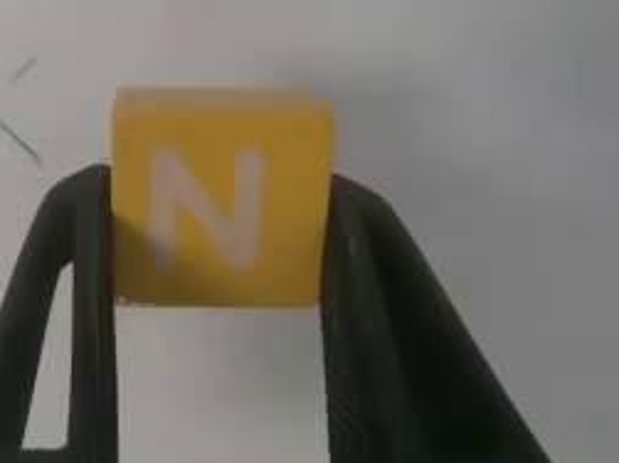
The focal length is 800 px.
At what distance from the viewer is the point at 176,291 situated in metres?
0.113

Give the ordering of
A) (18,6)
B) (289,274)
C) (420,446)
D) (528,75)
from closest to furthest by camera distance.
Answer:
1. (420,446)
2. (289,274)
3. (18,6)
4. (528,75)

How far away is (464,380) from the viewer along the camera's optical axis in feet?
0.291

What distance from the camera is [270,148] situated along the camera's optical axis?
10.7 cm

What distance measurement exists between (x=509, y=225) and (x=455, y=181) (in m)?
0.017

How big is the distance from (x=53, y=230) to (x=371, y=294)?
0.042m

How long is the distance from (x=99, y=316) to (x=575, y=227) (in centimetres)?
13.4

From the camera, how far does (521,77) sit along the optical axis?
0.181m

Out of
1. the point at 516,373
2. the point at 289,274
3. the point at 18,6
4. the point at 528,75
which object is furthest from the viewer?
the point at 516,373

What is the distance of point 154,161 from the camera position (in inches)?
4.12

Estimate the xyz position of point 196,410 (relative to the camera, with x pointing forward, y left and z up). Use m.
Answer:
(0.194, 0.028, -0.044)

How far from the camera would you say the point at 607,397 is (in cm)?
21.2

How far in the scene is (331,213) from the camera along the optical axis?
4.48 inches

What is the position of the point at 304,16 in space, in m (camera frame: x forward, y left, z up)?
(0.168, 0.002, 0.044)

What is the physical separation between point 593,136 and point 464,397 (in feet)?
0.381

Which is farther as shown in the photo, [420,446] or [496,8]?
[496,8]

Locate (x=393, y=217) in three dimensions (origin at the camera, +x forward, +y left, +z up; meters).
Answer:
(0.113, -0.011, 0.002)

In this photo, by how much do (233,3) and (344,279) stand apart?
0.279ft

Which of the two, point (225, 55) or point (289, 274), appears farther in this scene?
point (225, 55)

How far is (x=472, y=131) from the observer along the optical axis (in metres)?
0.183

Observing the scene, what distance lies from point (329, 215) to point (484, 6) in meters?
0.081

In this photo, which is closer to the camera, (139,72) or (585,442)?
(139,72)

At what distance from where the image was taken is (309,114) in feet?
0.353
